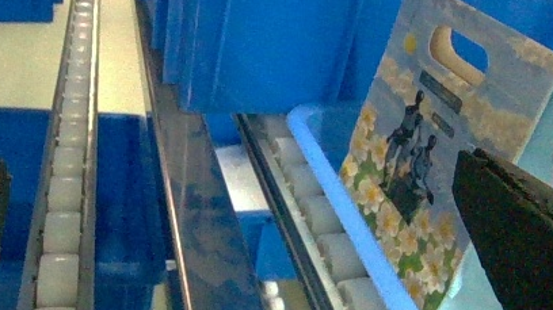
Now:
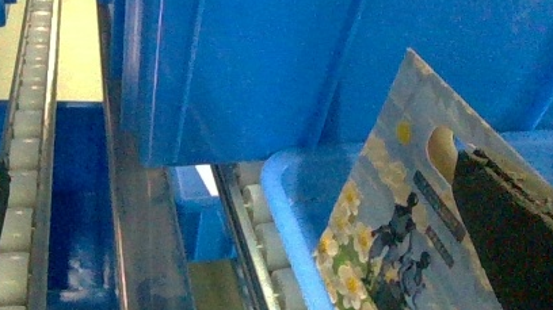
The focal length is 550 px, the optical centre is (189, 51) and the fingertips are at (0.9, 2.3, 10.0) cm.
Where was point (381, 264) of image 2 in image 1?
[396, 164]
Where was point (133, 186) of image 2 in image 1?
[173, 125]
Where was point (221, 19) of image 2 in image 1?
out of view
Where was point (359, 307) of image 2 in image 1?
[378, 210]
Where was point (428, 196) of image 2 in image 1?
[432, 88]
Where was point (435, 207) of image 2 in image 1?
[438, 94]
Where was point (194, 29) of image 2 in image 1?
out of view
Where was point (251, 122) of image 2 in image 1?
[278, 74]
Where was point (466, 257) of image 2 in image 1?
[463, 123]
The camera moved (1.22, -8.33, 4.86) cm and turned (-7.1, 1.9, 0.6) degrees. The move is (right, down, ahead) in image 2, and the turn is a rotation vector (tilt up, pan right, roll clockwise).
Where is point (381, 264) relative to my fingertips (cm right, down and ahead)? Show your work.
Match in image 1: (396, 164)
Lens distortion: small
Corrected for the turn = (396, 164) rotated by (7.1, -1.9, -0.6) degrees = (373, 91)
Parallax in y = 91 - 264 = -173 px
Pixels from centre = 91 - 51 = 40 px
Depth = (focal length * move down - pixels from centre * move ahead) / parallax = (550 * (-8.33) - 40 * 4.86) / (-173) = (-4581.5 - 194.4) / (-173) = -4775.9 / (-173) = 27.6 cm
Right of the camera = (x - centre x) * depth / focal length = (381 - 189) * 27.6 / 550 = 9.6 cm
Down from the camera = (y - centre y) * depth / focal length = (264 - 51) * 27.6 / 550 = 10.7 cm
Offset = (right, down, depth) - fingertips = (9.6, 10.7, 27.6) - (0.9, 2.3, 10.0) = (8.7, 8.4, 17.6) cm
Between the fingers? no
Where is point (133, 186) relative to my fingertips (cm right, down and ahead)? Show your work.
Match in image 1: (173, 125)
Lens distortion: small
Corrected for the turn = (173, 125) rotated by (7.1, -1.9, -0.6) degrees = (155, 57)
Parallax in y = 57 - 186 = -129 px
Pixels from centre = 57 - 51 = 6 px
Depth = (focal length * move down - pixels from centre * move ahead) / parallax = (550 * (-8.33) - 6 * 4.86) / (-129) = (-4581.5 - 29.16) / (-129) = -4610.66 / (-129) = 35.7 cm
Right of the camera = (x - centre x) * depth / focal length = (133 - 189) * 35.7 / 550 = -3.6 cm
Down from the camera = (y - centre y) * depth / focal length = (186 - 51) * 35.7 / 550 = 8.8 cm
Offset = (right, down, depth) - fingertips = (-3.6, 8.8, 35.7) - (0.9, 2.3, 10.0) = (-4.5, 6.5, 25.7) cm
Between the fingers? no
